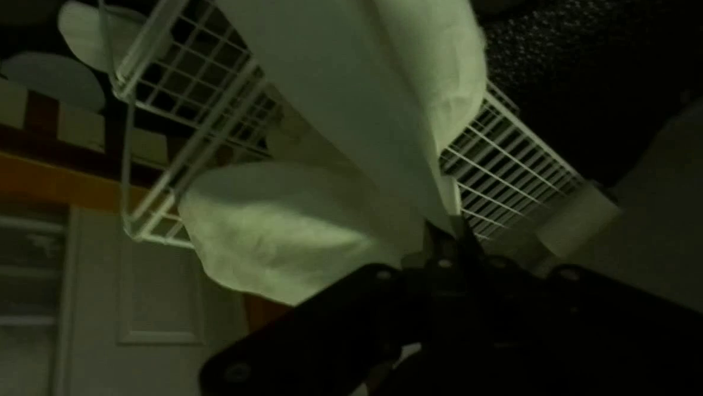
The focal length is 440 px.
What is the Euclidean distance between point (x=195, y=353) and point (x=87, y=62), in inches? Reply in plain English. Just about 45 inches.
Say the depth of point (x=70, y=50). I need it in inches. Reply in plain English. Close to 21 inches.
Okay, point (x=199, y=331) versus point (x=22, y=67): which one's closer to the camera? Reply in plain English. Point (x=22, y=67) is closer.
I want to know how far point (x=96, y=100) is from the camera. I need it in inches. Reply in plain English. Point (x=96, y=100) sits about 24 inches away.
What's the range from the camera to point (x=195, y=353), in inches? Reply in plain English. Looks like 57 inches.
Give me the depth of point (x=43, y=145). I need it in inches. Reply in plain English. 22 inches or so.
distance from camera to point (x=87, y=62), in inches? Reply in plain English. The depth is 22 inches.
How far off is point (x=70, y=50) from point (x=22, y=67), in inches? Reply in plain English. That's roughly 3 inches.
